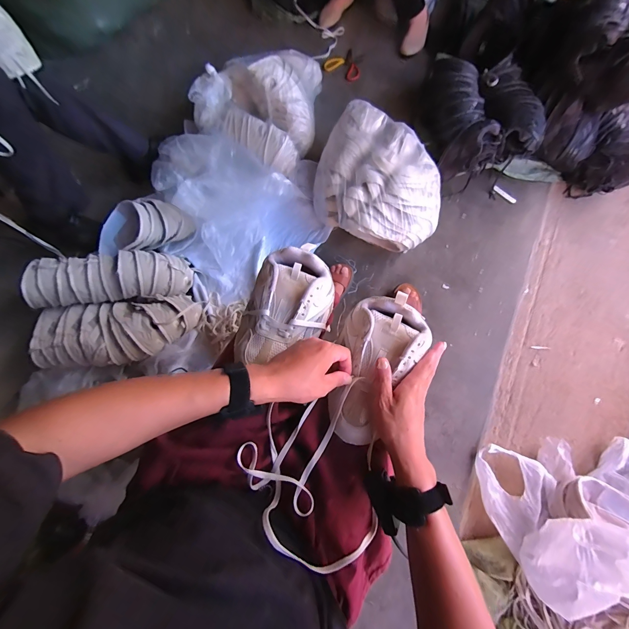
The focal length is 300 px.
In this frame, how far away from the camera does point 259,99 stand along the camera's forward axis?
1.039 m

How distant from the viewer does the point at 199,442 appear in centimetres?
44.4

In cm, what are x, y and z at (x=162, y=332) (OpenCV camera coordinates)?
(-42.2, 5.0, 83.5)

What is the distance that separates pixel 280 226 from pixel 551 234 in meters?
0.924

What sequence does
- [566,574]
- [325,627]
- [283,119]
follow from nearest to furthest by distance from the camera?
[325,627], [566,574], [283,119]

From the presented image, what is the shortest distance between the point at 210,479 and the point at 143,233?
76.0cm

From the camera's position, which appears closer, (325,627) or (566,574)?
(325,627)

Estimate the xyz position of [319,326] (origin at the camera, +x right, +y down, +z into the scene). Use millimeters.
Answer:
(8, 19, 469)

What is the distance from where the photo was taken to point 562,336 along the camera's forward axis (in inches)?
36.74

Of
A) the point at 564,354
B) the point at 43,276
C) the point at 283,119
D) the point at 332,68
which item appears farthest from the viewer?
the point at 332,68

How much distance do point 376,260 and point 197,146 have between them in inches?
25.58

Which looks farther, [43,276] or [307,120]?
[307,120]

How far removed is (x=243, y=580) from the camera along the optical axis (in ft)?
0.955

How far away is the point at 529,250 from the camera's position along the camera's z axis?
1.011 metres

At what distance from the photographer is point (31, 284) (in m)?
0.785

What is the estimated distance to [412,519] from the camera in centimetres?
33.3

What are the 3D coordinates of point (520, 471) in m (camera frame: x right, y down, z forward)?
(0.537, 0.410, 0.782)

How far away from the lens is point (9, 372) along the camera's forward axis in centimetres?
92.2

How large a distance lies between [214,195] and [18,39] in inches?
18.27

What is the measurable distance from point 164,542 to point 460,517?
2.476 ft

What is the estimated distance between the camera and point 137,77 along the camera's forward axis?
1294 mm

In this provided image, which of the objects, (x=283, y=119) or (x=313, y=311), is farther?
(x=283, y=119)

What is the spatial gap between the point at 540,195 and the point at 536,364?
0.602m
